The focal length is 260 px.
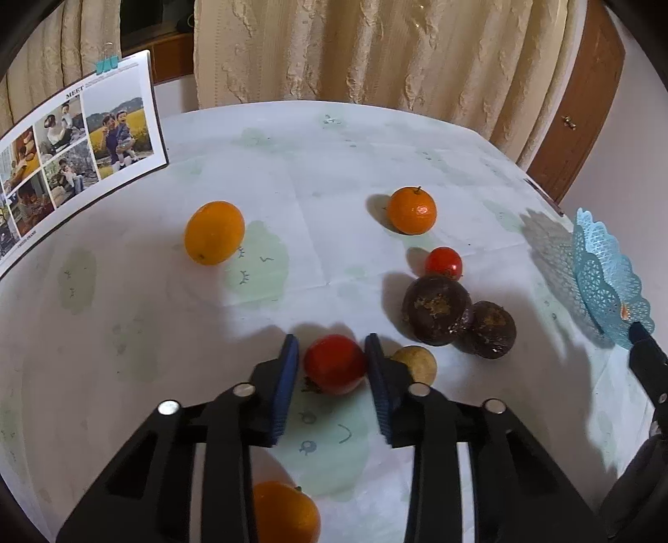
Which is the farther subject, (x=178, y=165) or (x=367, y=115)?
(x=367, y=115)

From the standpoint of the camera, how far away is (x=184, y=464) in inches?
1.92

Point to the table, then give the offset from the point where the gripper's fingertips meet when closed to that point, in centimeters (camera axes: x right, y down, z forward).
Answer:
[334,167], offset (0.4, -14.1, 10.8)

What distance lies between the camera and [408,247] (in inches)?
7.26

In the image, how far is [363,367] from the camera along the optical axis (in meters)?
0.110

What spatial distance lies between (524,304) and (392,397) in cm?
16.6

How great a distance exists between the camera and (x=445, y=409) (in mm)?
65

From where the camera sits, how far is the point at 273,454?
0.311 ft

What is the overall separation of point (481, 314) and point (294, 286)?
0.371ft

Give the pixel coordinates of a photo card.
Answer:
[79,138]

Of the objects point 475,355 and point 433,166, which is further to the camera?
point 433,166

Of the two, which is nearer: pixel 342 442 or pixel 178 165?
pixel 342 442

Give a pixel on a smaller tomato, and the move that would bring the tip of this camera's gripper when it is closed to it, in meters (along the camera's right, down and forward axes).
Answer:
(444, 263), offset (0.073, -0.042, 0.024)

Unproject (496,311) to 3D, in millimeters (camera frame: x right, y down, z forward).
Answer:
(103, 22, 135)

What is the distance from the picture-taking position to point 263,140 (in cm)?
26.0

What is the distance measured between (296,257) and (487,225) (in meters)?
0.194

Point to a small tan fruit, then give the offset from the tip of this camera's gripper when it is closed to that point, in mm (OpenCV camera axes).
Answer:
(416, 364), offset (39, 6, -22)

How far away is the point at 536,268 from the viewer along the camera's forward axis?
19.8cm

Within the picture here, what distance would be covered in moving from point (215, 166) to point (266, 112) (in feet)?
0.441

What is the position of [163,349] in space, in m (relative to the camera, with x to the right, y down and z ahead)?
(-0.092, 0.041, 0.114)

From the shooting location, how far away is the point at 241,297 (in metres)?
0.142

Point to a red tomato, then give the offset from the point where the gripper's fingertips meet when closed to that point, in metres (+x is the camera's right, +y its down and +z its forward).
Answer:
(334, 364), offset (0.002, 0.003, -0.026)
